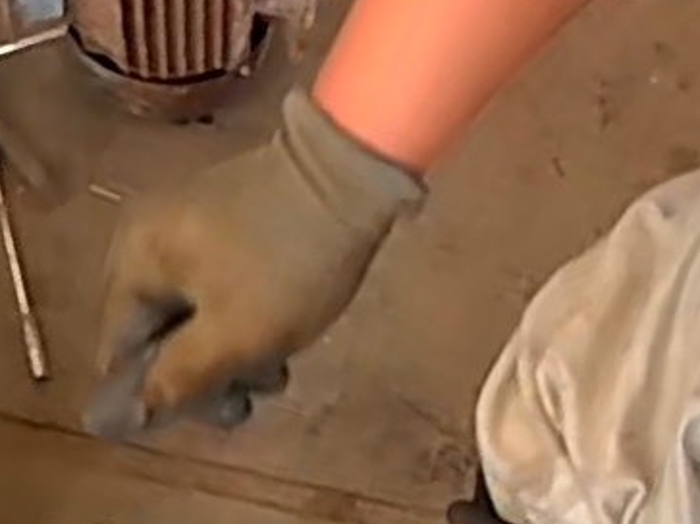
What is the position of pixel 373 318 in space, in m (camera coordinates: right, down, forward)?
(0.016, 0.043, 0.995)

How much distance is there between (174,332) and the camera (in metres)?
0.49

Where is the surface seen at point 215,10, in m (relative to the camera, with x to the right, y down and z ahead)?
(-0.101, -0.188, 0.922)

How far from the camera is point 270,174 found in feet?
1.59

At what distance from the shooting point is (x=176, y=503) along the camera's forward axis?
93.8 centimetres

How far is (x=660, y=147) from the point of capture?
44.08 inches

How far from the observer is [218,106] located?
104.9 cm

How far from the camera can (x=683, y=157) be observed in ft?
3.67

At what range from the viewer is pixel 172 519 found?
93.5 centimetres

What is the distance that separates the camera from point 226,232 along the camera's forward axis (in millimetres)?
479

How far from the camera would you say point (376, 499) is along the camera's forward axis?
95.4 centimetres

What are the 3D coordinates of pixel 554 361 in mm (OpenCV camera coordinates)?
(75, 36, 491)

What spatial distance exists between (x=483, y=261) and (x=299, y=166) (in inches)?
22.33
